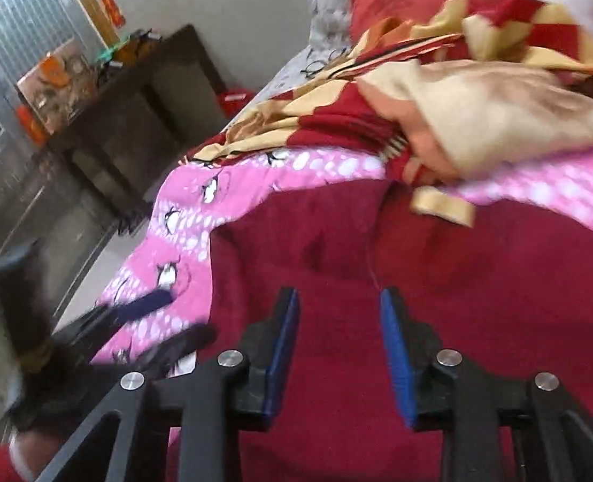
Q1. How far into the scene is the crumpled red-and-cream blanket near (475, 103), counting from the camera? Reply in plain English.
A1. 8.5 inches or so.

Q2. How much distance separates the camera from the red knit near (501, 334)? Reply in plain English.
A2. Roughly 6.3 inches from the viewpoint.

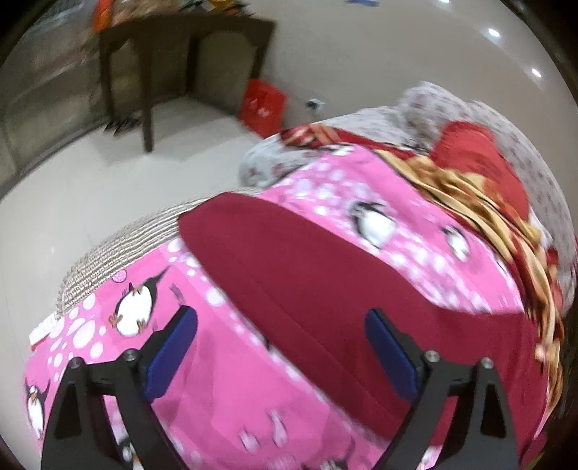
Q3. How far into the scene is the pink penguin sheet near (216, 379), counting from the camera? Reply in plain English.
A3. 4.3 inches or so.

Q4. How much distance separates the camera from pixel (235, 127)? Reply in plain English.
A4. Roughly 52.0 inches from the viewpoint.

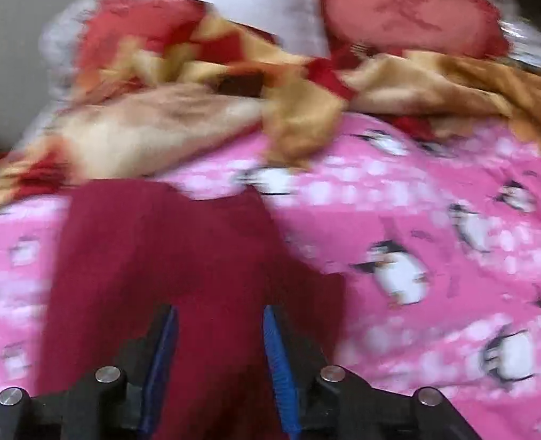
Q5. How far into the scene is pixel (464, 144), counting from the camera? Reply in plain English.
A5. 13.0 inches or so.

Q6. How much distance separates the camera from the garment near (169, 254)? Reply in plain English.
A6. Roughly 6.6 inches from the viewpoint.

